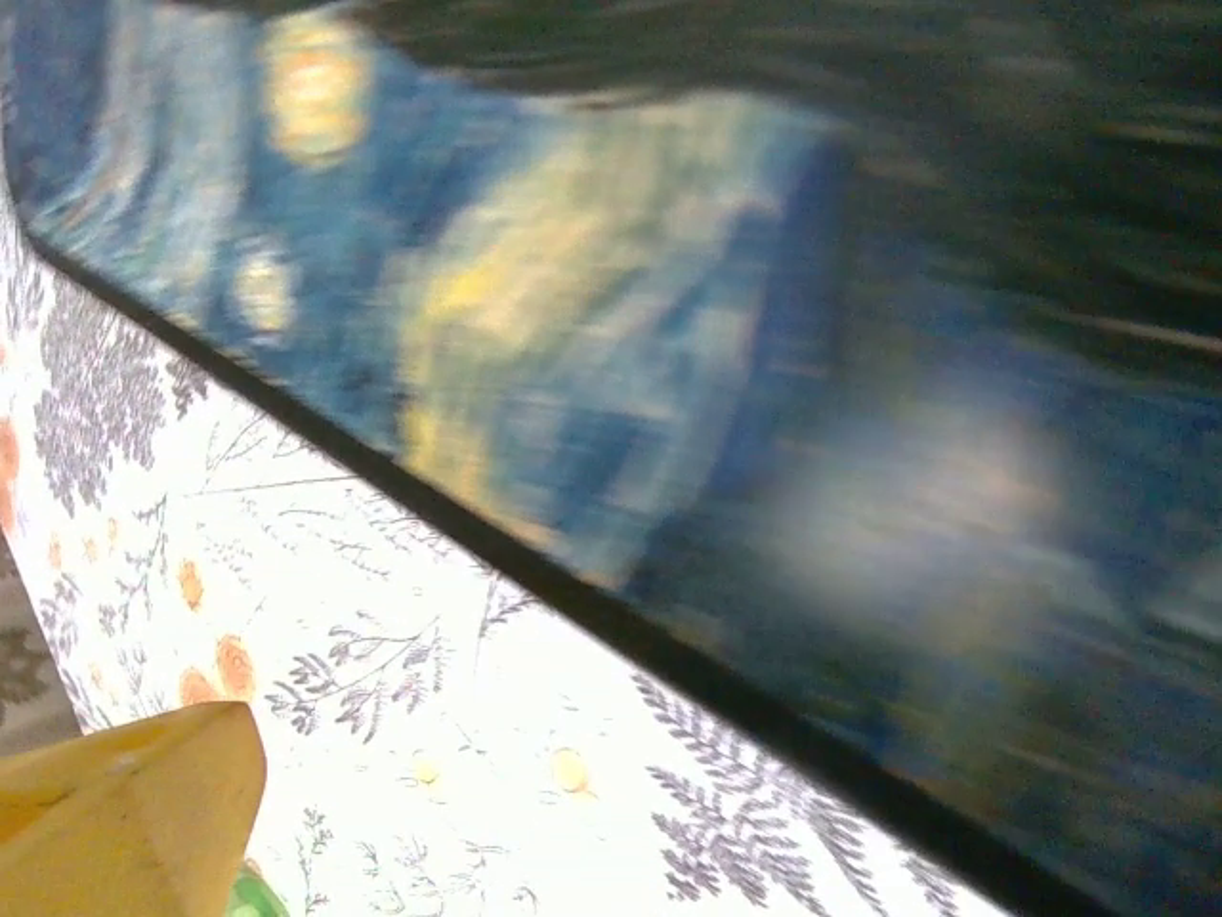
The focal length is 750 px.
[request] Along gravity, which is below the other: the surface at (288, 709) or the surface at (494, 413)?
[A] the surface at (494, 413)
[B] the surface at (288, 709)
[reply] B
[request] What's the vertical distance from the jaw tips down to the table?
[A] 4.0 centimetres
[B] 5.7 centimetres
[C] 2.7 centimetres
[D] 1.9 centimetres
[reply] B
